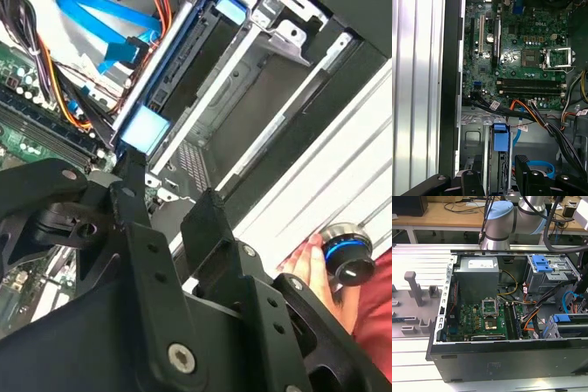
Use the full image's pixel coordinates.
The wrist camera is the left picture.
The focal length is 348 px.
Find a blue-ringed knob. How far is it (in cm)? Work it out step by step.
Position in the image: (345, 253)
Endpoints: (344, 221), (351, 286)
Span in pixels = √((351 − 344)² + (286 − 221)²) = 65 px
Real span ≈ 7.8 cm
Depth = focal length × real span / span in pixels = 348 × 7.8 / 65 = 41.8 cm
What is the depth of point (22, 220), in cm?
8.9
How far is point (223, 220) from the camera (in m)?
0.136
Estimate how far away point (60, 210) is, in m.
0.100
